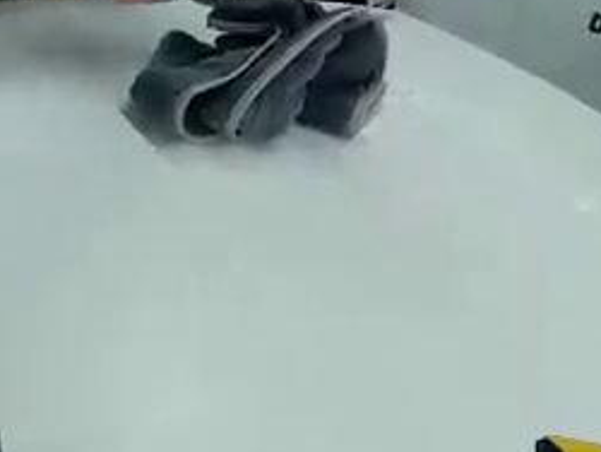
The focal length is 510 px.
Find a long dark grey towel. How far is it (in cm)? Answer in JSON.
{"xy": [284, 61], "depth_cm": 40.8}
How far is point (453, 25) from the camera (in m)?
2.56
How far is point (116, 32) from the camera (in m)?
0.63
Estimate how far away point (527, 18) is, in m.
2.25
